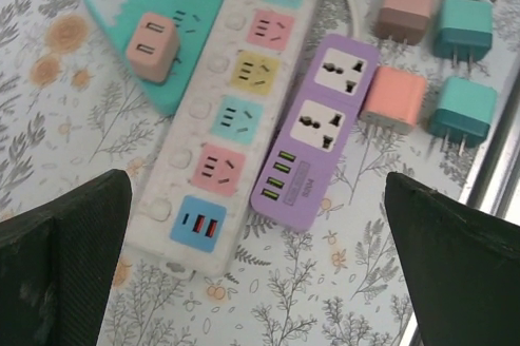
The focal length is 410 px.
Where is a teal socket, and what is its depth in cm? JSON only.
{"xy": [463, 36], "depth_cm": 33.6}
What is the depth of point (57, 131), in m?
0.367
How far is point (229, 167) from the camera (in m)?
0.313
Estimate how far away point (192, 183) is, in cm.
31.1
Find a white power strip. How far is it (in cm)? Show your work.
Position in the image: (189, 215)
Edge pixels: (187, 88), (278, 118)
Size in pixels = √((278 - 187)² + (118 - 88)²) = 96 px
Physical size ≈ 7.8 cm
Distance from the camera = focal length · physical size / size in pixels = 410 · 7.8 / 96 = 33.3 cm
